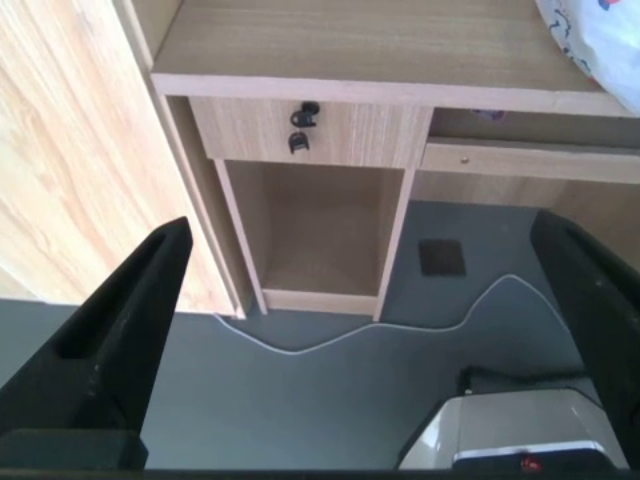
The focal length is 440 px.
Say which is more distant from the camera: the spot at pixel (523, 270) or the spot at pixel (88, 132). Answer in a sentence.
I think the spot at pixel (523, 270).
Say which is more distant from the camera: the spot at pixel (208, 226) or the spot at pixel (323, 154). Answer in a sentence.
I think the spot at pixel (208, 226).
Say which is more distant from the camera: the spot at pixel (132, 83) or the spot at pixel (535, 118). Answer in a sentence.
I think the spot at pixel (535, 118).
